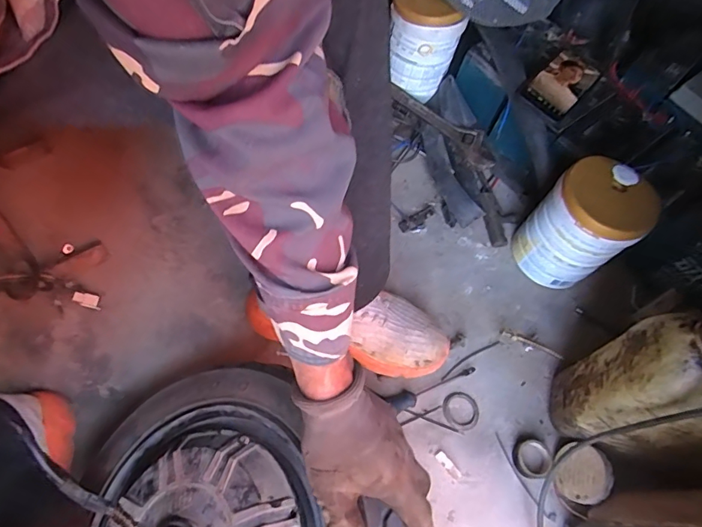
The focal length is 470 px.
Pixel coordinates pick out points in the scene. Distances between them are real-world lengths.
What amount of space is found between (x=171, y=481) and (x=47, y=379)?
11.12 inches

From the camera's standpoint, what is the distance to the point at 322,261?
334 mm

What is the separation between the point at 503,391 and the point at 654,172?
388mm

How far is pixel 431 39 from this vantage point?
74.3cm

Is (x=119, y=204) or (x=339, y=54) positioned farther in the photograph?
(x=119, y=204)

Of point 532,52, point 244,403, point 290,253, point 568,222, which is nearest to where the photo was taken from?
point 290,253

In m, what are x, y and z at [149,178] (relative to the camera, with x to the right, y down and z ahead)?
(-0.325, -0.137, 0.737)

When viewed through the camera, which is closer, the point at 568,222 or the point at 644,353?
the point at 644,353

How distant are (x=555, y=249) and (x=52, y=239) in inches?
28.50

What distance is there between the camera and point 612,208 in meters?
0.612

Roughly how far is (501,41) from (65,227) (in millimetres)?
750

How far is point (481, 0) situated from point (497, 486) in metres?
0.677

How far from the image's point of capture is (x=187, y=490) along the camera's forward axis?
16.43 inches

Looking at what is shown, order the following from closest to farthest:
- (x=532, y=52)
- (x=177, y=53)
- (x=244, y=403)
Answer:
(x=177, y=53) < (x=244, y=403) < (x=532, y=52)

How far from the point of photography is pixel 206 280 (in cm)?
68.5

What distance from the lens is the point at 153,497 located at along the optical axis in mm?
424

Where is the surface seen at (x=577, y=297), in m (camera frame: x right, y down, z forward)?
(0.348, 0.052, 0.731)

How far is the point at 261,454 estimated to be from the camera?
0.426 m

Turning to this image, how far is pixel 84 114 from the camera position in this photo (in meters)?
0.391

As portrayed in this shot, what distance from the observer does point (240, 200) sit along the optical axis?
12.28 inches

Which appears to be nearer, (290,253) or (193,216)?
(290,253)

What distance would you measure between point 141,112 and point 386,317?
14.55 inches

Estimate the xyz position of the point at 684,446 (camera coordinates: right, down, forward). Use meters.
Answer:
(0.364, 0.199, 0.523)
